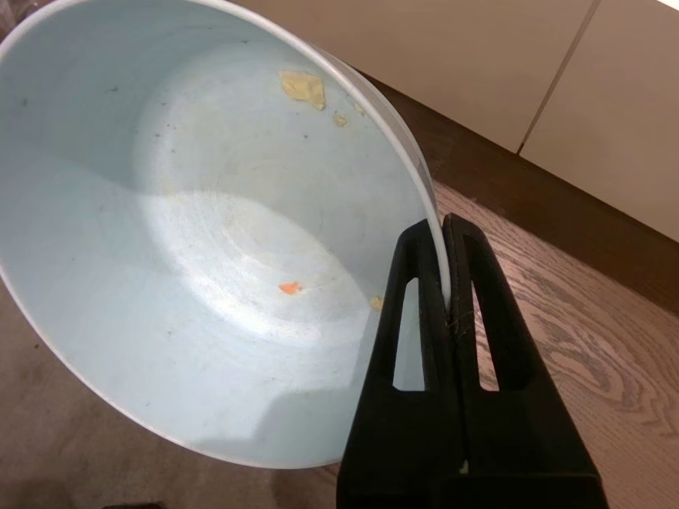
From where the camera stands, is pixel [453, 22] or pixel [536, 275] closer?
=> Weighing pixel [453, 22] against pixel [536, 275] for camera distance, the nearer is pixel [453, 22].
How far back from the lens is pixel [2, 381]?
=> From the viewpoint of this photo, pixel [2, 381] is 74 centimetres away.
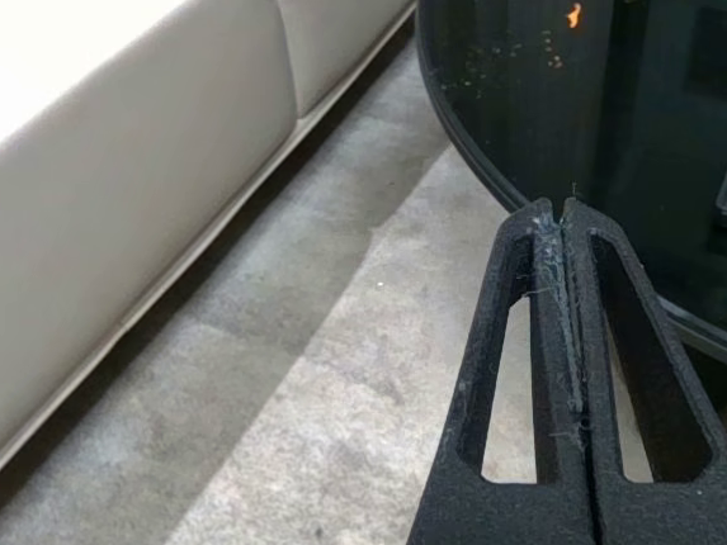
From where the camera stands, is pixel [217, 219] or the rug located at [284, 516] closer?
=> Weighing pixel [217, 219] against the rug located at [284, 516] for camera distance, the nearer is the rug located at [284, 516].
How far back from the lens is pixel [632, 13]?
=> From the viewpoint of this photo, pixel [632, 13] is 70 centimetres away.
